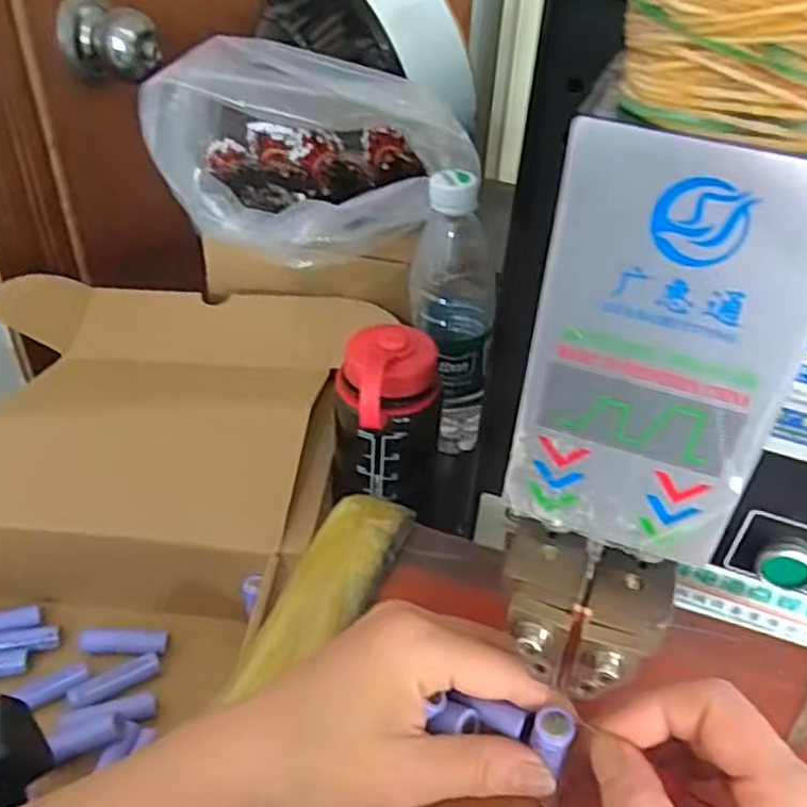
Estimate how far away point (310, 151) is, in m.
0.500
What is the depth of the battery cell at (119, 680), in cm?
41.4
